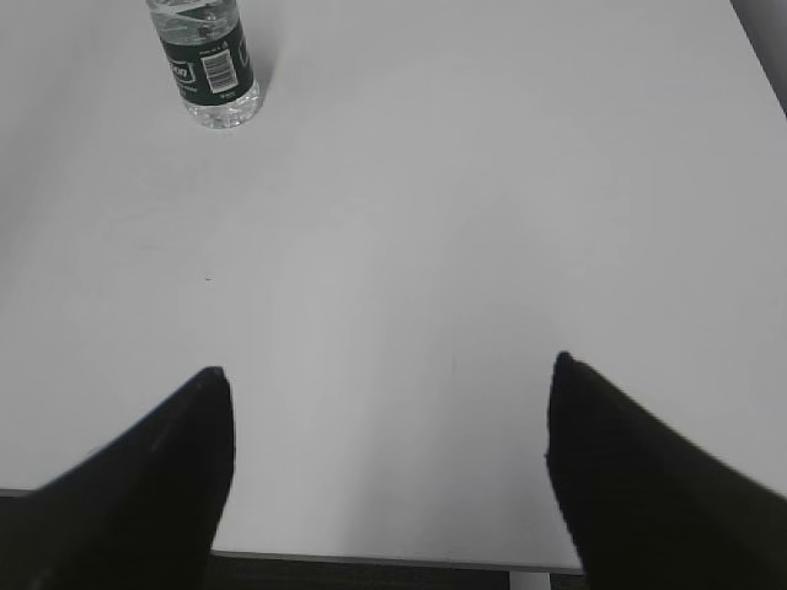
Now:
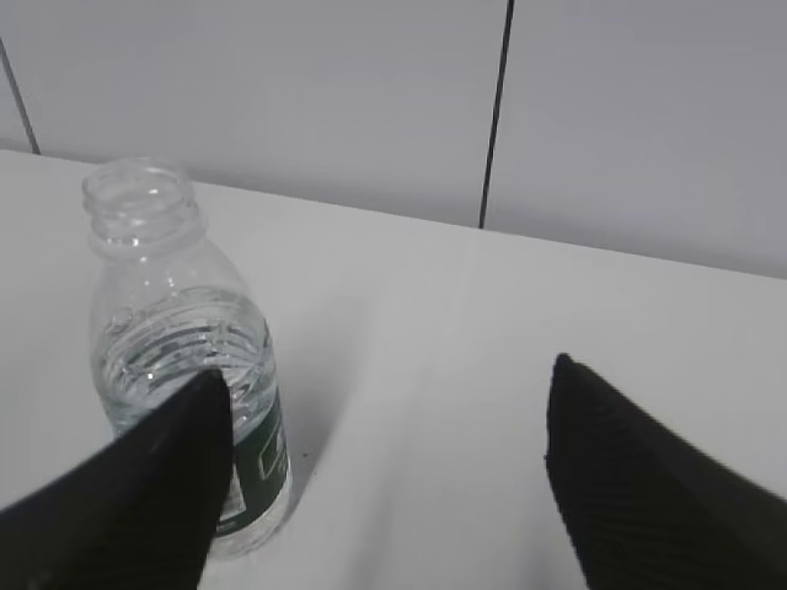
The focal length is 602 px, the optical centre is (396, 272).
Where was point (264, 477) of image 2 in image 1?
[244, 65]
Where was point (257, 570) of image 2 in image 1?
[251, 129]
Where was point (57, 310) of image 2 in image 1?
[62, 35]
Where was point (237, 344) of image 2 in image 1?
out of view
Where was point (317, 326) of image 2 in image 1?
[246, 18]
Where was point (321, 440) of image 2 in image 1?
[268, 74]
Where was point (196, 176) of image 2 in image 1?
out of view
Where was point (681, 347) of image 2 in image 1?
out of view
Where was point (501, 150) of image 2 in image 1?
out of view
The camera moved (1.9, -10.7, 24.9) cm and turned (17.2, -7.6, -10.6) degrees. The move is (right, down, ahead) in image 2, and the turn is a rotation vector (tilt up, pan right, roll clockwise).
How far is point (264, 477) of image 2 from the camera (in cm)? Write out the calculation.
In image 1: (244, 65)
Lens distortion: small
Without the rotation = (244, 65) rotated by (-17.2, 7.6, 10.6) degrees = (354, 240)
Parallax in y = 240 − 477 = -237 px
Pixels from centre = 240 − 272 = -32 px
Depth = (focal length × move down − pixels from centre × move ahead) / parallax = (602 × (-10.7) − (-32) × 24.9) / (-237) = (-6441.4 − (-796.8)) / (-237) = -5644.6 / (-237) = 23.8 cm
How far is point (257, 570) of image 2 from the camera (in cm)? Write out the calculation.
In image 1: (251, 129)
Lens distortion: small
Without the rotation = (251, 129) rotated by (-17.2, 7.6, 10.6) degrees = (347, 297)
Parallax in y = 297 − 570 = -273 px
Pixels from centre = 297 − 272 = 25 px
Depth = (focal length × move down − pixels from centre × move ahead) / parallax = (602 × (-10.7) − 25 × 24.9) / (-273) = (-6441.4 − 622.5) / (-273) = -7063.9 / (-273) = 25.9 cm
